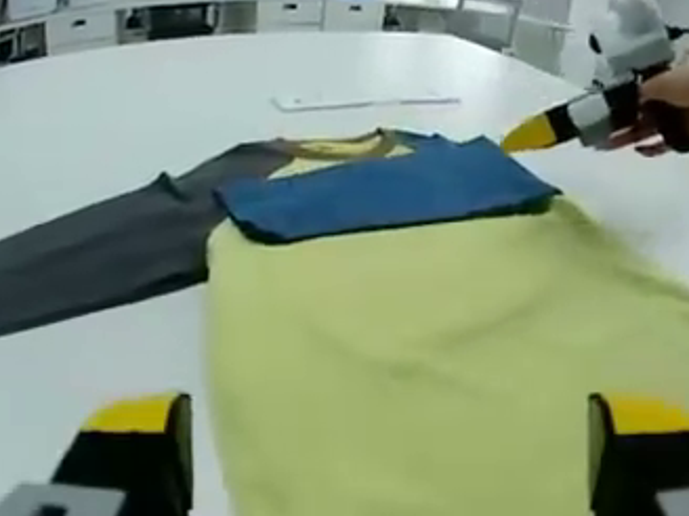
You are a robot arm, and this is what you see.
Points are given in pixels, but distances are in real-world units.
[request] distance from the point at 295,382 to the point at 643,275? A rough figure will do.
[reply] 294 mm or so.
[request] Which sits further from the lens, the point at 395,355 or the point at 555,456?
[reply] The point at 395,355, by depth.
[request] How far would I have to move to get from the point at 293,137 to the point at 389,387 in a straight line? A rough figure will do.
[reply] The distance is about 339 mm.
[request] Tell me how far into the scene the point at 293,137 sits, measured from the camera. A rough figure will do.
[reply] Maybe 484 mm.
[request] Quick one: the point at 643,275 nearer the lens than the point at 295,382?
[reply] No
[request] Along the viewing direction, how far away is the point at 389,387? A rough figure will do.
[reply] Roughly 226 mm from the viewpoint.
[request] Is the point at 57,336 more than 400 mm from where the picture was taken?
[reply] No
